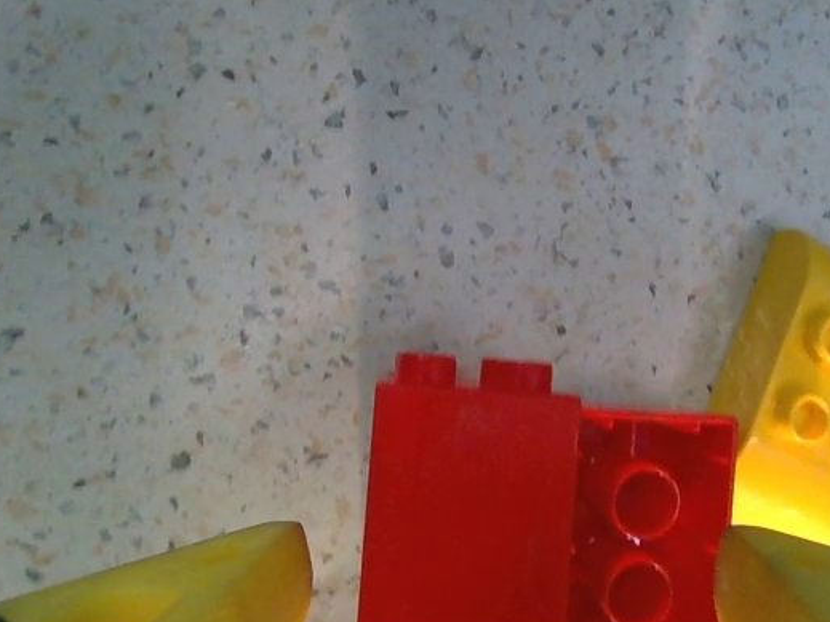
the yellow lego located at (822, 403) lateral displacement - 5.7 centimetres to the right
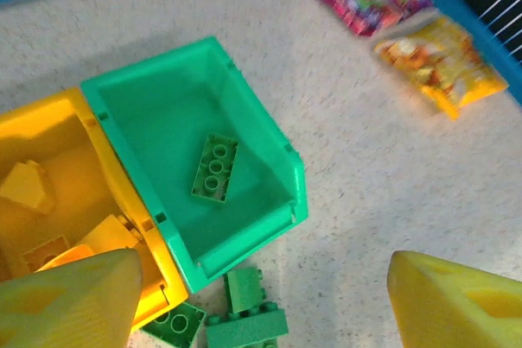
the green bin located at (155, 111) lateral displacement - 11.0 centimetres to the left
